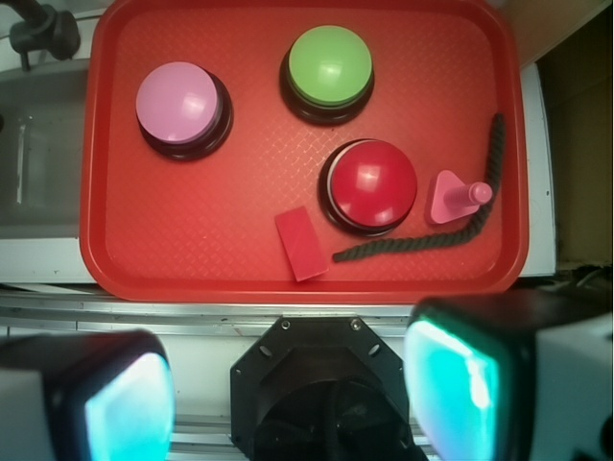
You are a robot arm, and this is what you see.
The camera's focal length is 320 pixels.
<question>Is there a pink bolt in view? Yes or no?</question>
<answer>yes</answer>
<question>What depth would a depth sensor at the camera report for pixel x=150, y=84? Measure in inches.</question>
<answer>10.1 inches</answer>
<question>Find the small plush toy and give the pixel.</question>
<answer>not found</answer>
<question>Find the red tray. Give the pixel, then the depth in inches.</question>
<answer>x=193, y=259, 11.2 inches</answer>
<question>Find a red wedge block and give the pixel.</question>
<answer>x=300, y=243</answer>
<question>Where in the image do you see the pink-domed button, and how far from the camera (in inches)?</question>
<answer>x=178, y=101, 10.1 inches</answer>
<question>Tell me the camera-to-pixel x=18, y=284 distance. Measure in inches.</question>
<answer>11.3 inches</answer>
